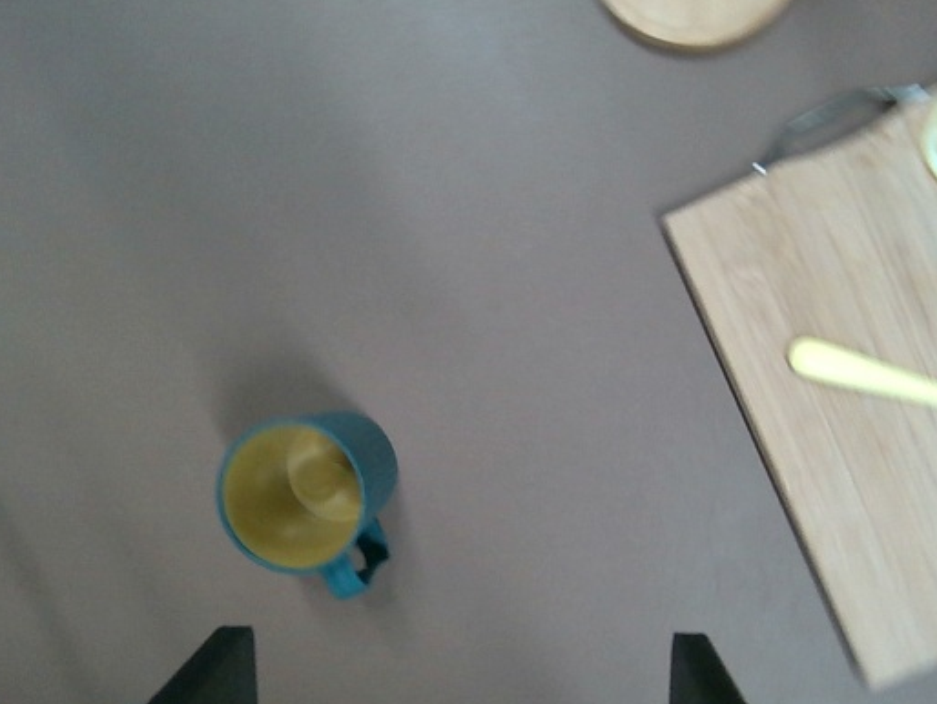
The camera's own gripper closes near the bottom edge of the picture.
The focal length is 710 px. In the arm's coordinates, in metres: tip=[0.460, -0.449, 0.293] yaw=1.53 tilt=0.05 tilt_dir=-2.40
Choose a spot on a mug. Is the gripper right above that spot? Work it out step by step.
Mug: at (307, 482)
Spot straight below the gripper: (511, 475)
Offset right in the picture ~ -0.133 m
Offset up in the picture ~ -0.001 m
Picture right, in the arm's axes = (cos(yaw), sin(yaw)) = (cos(1.53), sin(1.53)) = (0.041, 0.999)
Picture up, in the arm's axes = (-sin(yaw), cos(yaw)) = (-0.999, 0.041)
Move = offset right * picture right + offset up * picture up = -0.133 * (0.041, 0.999) + (-0.001) * (-0.999, 0.041) = (-0.004, -0.133) m
New position = tip + move = (0.460, -0.449) + (-0.004, -0.133) = (0.456, -0.582) m
Distance to move = sqrt((-0.004)**2 + (-0.133)**2) = 0.133 m
Lined up (within 0.02 m)? 0.133 >= 0.02, so no
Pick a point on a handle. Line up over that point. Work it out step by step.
Handle: at (870, 99)
Spot straight below the gripper: (511, 475)
Offset right in the picture ~ 0.229 m
Offset up in the picture ~ 0.233 m
Picture right, in the arm's axes = (cos(yaw), sin(yaw)) = (cos(1.53), sin(1.53)) = (0.041, 0.999)
Picture up, in the arm's axes = (-sin(yaw), cos(yaw)) = (-0.999, 0.041)
Move = offset right * picture right + offset up * picture up = 0.229 * (0.041, 0.999) + 0.233 * (-0.999, 0.041) = (-0.223, 0.238) m
New position = tip + move = (0.460, -0.449) + (-0.223, 0.238) = (0.237, -0.211) m
Distance to move = sqrt((-0.223)**2 + 0.238**2) = 0.326 m
Lined up to begin with (within 0.02 m)? 0.326 >= 0.02, so no
